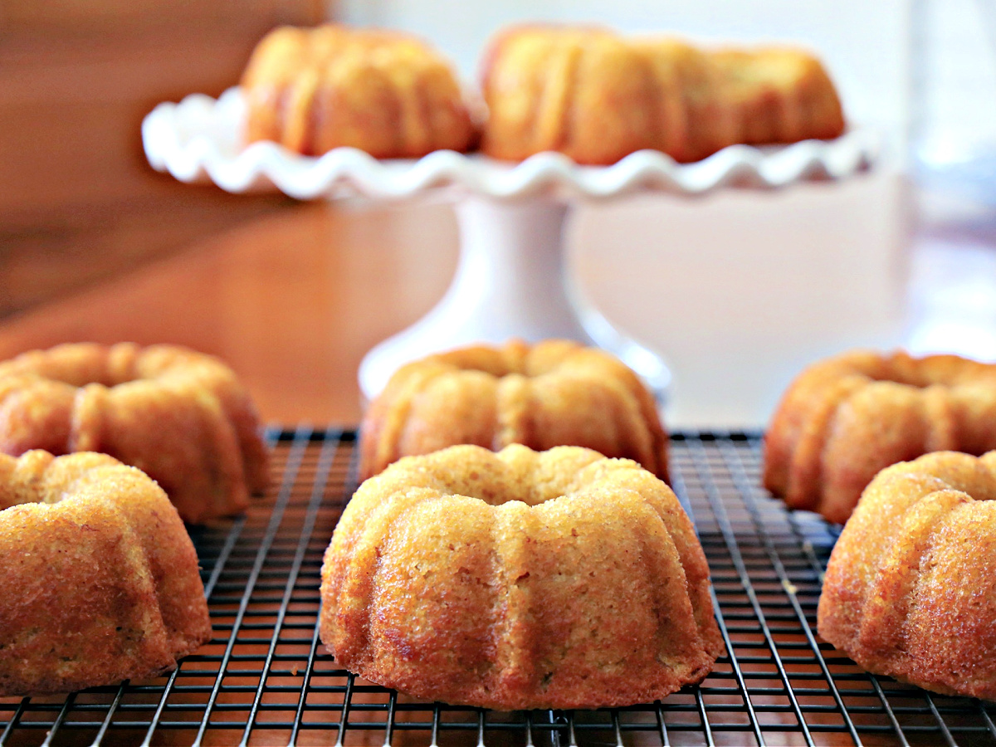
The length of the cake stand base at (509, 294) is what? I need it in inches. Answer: Around 4.5 in, longest side.
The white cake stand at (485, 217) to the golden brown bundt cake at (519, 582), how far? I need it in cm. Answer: The distance is about 26.7 cm.
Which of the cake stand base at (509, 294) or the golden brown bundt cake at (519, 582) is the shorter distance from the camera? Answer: The golden brown bundt cake, it seems.
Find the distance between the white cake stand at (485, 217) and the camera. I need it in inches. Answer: It's 29.8 in away.
